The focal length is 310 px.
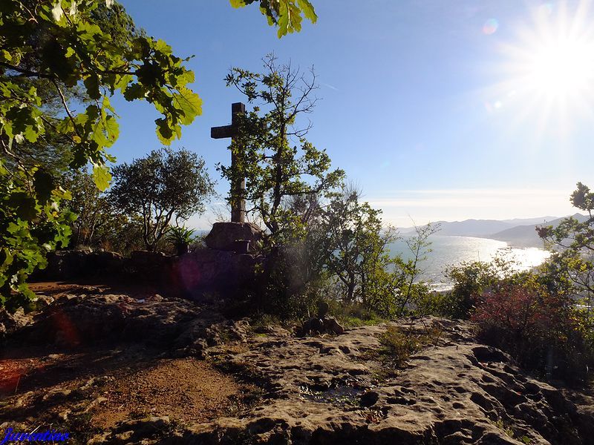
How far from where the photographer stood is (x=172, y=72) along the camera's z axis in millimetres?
1742

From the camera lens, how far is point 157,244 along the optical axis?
15.7 meters

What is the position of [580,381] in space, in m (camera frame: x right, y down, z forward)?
(4.47, 2.52, 4.86)

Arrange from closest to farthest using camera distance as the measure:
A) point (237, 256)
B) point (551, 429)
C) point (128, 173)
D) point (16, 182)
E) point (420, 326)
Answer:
point (16, 182) < point (551, 429) < point (420, 326) < point (237, 256) < point (128, 173)

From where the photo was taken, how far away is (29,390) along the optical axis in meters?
3.78

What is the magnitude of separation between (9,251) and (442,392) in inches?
170

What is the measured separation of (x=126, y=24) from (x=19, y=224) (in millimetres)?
11266

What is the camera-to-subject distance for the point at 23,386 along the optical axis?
3900mm

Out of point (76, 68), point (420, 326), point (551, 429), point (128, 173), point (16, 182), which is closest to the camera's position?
point (76, 68)

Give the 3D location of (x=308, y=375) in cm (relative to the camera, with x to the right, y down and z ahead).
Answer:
(14, 192, 385)

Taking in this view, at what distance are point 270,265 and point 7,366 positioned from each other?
5.40m

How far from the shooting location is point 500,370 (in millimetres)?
4363

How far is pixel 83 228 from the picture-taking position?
1645 cm

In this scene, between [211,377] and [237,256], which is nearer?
[211,377]

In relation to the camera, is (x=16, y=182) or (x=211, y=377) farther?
(x=211, y=377)

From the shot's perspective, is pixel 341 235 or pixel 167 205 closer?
pixel 341 235

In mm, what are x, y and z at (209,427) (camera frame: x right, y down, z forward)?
(-744, 1735, 2600)

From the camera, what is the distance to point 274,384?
12.1 ft

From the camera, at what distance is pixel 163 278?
10.0 m

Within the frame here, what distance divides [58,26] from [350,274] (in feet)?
34.1

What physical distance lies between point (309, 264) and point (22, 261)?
6.95m

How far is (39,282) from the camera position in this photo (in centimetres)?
958

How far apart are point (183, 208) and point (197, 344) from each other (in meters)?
12.2
